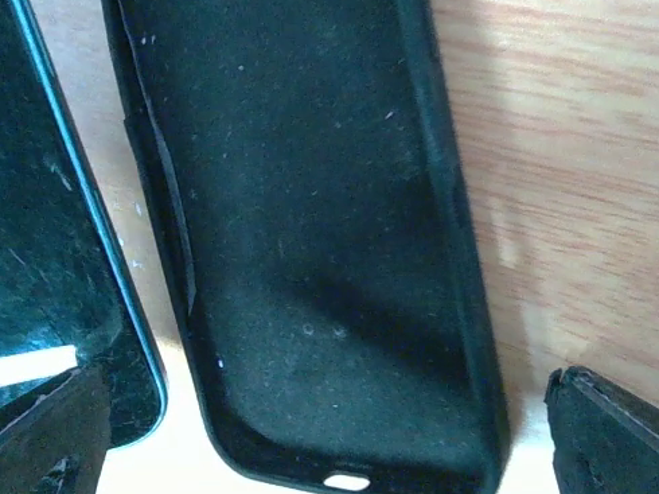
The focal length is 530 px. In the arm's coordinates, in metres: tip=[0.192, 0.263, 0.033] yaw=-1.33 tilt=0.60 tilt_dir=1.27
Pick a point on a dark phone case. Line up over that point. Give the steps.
Dark phone case: pixel (281, 82)
Going straight down, the gripper lands at: (379, 351)
Error right in the image ≈ -0.023 m
Error up in the image ≈ 0.057 m
Image right, in the arm's axes = (cos(yaw), sin(yaw)) = (cos(-1.33), sin(-1.33)) = (0.238, -0.971)
Image up, in the arm's axes = (-sin(yaw), cos(yaw)) = (0.971, 0.238)
Move = error right × image right + error up × image up = -0.023 × (0.238, -0.971) + 0.057 × (0.971, 0.238) = (0.050, 0.036) m
New position = tip + move = (0.192, 0.263) + (0.050, 0.036) = (0.242, 0.299) m
Distance to move = √(0.050² + 0.036²) = 0.062 m
Lined up before moving (within 0.02 m)? 0.062 ≥ 0.02, so no
